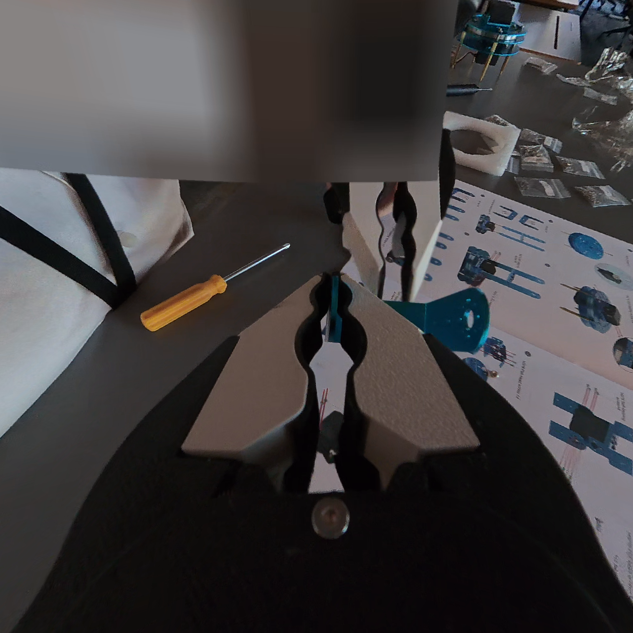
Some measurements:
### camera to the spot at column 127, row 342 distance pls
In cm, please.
25.7 centimetres, roughly.

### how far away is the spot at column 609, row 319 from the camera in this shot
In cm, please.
Looks like 26.4 centimetres.

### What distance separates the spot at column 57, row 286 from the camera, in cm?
I'd estimate 22.5 centimetres.

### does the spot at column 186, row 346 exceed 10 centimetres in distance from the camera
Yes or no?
yes

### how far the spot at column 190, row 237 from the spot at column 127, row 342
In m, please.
It's about 0.124 metres.

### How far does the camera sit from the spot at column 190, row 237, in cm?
Maybe 32.4 centimetres.

